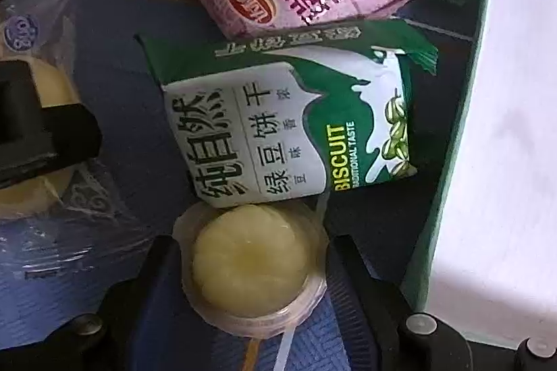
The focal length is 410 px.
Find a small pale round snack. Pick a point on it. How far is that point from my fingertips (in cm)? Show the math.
Where the fingertips would meet: pixel (254, 250), depth ≈ 12.9 cm
Small pale round snack: pixel (252, 256), depth ≈ 11.5 cm
Ahead = object depth - fingertip depth = 11.5 - 12.9 = -1.4 cm
Right of the fingertips ≈ 0.0 cm
Down from the fingertips ≈ -0.2 cm
Straight-line distance = √(ahead² + right² + down²) = √((-1.4)² + 0.0² + (-0.2)²) = 1.4 cm
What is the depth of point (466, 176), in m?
0.121
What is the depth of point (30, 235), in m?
0.138
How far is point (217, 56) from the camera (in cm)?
10.7
